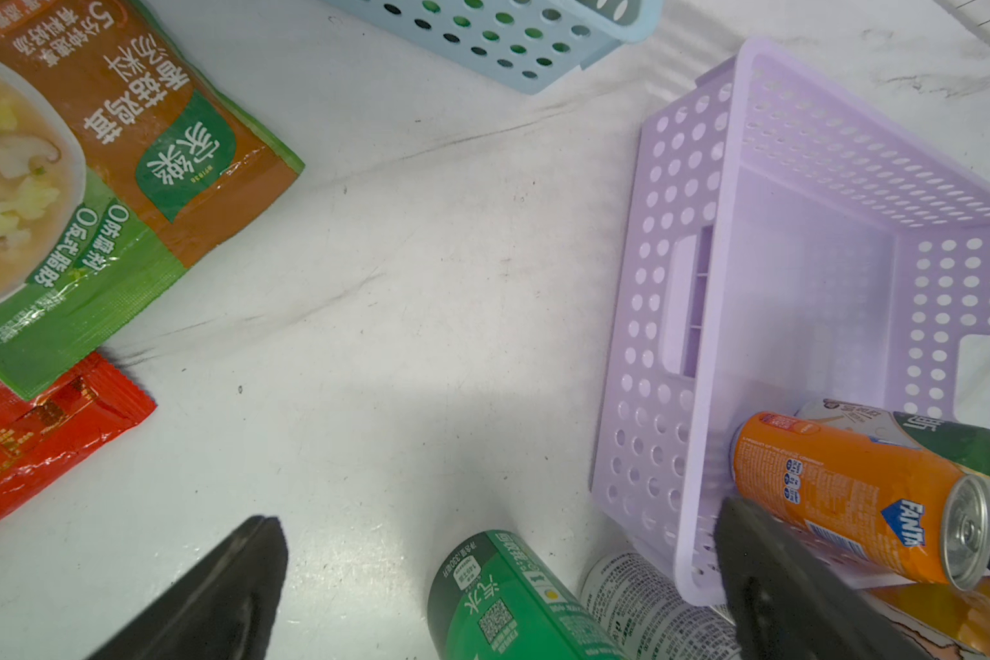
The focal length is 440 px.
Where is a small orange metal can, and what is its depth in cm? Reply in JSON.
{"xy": [882, 498], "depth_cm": 22.4}
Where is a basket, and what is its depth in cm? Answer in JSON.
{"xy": [830, 264], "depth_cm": 36.4}
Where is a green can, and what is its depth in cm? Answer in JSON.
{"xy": [507, 619], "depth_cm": 18.1}
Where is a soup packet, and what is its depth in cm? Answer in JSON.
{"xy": [46, 164], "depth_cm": 15.7}
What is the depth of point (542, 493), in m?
0.26
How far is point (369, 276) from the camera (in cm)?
21.9
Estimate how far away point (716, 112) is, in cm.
22.1
